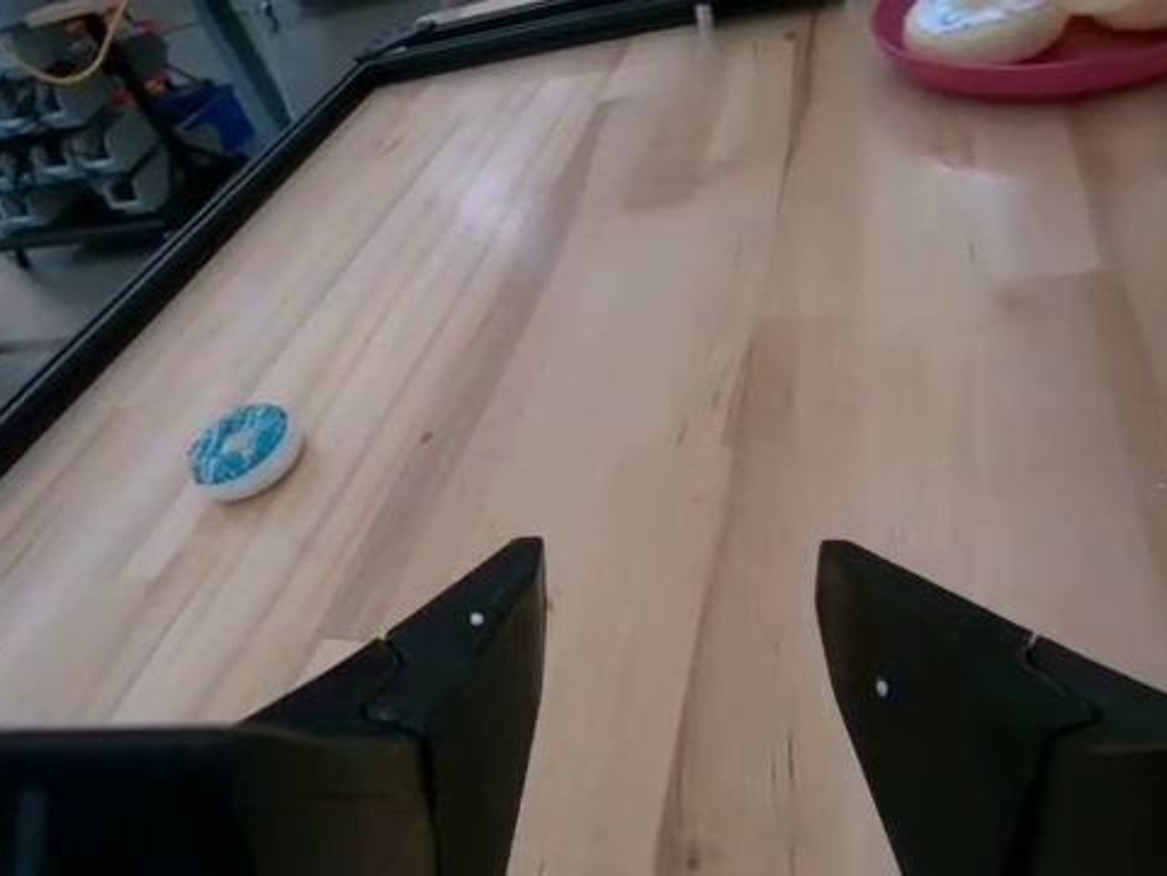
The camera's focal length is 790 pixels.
Is the width of the small blue-iced donut above 7 cm? Return a boolean.

false

From the camera, how far is the pink plate (centimetres)? Answer in a sentence.

The pink plate sits about 36.9 cm away.

Can you tell how far the small blue-iced donut is from the camera (centimetres)? Tell me briefly.

Roughly 33.3 cm.

